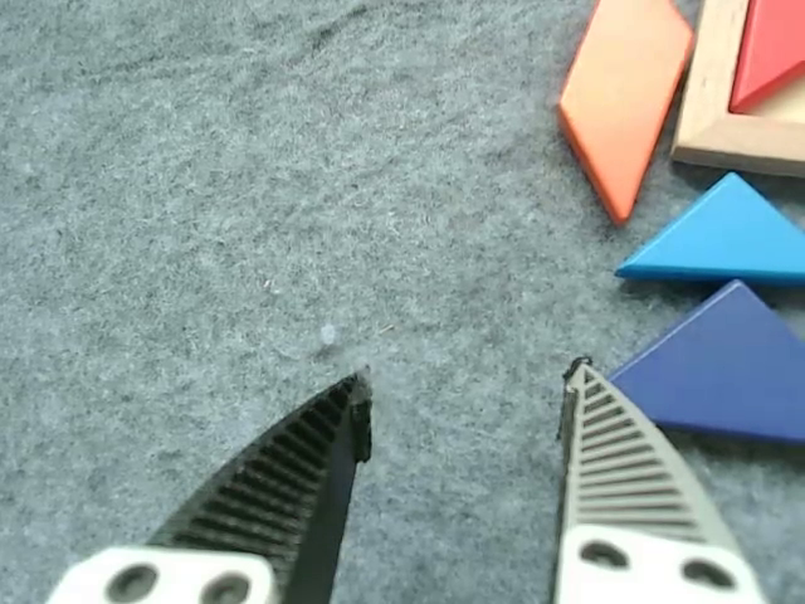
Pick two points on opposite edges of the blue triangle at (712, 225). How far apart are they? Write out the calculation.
Actual span ≈ 2.2 cm
Opposite edges: (710, 279), (714, 183)
Apparent span = √((714 − 710)² + (279 − 183)²) = 96 px
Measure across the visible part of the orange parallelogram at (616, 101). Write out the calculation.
Actual span ≈ 2.5 cm
Opposite edges: (564, 82), (663, 119)
Apparent span = √((663 − 564)² + (119 − 82)²) = 106 px
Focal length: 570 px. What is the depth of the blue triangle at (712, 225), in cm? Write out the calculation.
Distance from the camera = focal length × actual span / apparent span = 570 × 2.2 / 96 = 13.1 cm
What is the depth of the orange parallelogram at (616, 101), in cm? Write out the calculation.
Distance from the camera = focal length × actual span / apparent span = 570 × 2.5 / 106 = 13.4 cm
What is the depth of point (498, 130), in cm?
15.6
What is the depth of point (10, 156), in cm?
20.2
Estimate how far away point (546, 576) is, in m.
0.134
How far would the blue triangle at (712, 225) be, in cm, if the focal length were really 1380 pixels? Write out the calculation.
Distance from the camera = focal length × actual span / apparent span = 1380 × 2.2 / 96 = 31.6 cm
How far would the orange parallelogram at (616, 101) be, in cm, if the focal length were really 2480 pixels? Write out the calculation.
Distance from the camera = focal length × actual span / apparent span = 2480 × 2.5 / 106 = 58.5 cm
